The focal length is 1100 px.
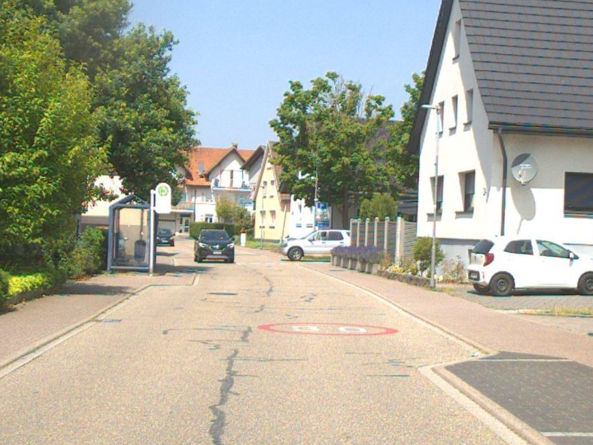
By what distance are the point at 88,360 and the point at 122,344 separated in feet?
5.53

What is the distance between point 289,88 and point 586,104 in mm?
37405

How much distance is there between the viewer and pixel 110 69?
124 feet

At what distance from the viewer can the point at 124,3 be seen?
4013 centimetres

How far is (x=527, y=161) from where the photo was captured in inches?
1223

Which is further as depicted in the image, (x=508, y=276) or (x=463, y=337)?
(x=508, y=276)

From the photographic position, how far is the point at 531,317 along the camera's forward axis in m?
21.6

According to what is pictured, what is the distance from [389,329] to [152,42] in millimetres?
24570

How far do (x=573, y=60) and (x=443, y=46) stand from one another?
5.62 m

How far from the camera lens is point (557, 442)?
8305 millimetres

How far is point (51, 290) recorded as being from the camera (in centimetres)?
2506

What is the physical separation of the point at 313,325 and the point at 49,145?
8.21 metres

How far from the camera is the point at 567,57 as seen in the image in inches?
1307

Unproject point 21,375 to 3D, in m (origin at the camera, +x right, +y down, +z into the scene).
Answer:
(-2.98, 1.58, 11.92)

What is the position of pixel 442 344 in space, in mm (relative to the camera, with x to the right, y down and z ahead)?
(2151, 1715, 16243)

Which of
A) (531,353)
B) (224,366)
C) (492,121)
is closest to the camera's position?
(224,366)

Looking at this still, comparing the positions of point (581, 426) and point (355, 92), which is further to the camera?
point (355, 92)

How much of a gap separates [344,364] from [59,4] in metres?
26.9

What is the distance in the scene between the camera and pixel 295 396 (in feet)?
34.8

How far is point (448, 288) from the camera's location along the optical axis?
30.3 m

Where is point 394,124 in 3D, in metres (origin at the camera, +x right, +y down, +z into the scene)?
(5.82, -5.58, 65.83)

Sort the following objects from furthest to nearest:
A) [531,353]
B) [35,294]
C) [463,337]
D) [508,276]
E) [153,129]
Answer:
[153,129]
[508,276]
[35,294]
[463,337]
[531,353]
